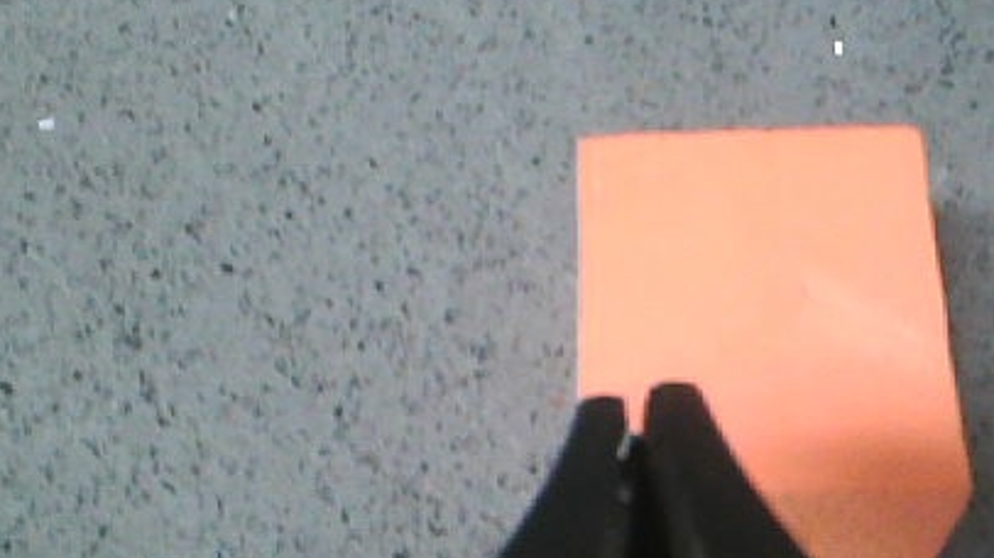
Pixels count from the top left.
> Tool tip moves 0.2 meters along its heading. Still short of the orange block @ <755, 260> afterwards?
No
